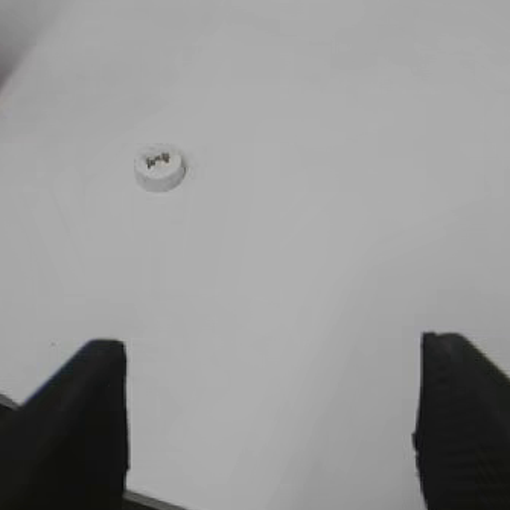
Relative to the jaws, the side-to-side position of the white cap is 6.2 cm left.
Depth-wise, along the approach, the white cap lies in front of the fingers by 31.8 cm.
